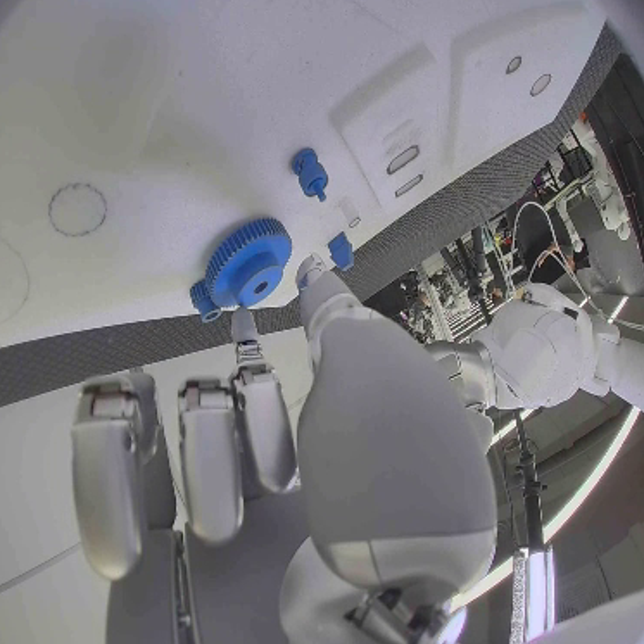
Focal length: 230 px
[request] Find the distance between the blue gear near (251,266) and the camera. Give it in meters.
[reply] About 0.134 m from the camera.
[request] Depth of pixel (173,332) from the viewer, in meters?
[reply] It's roughly 0.205 m from the lens.
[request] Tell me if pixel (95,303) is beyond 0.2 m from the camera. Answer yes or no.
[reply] no
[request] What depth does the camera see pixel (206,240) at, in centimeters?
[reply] 11.9 cm or so.
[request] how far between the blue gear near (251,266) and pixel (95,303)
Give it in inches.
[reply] My estimate is 3.8 in.
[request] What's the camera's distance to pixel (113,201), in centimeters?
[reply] 6.3 cm or so.
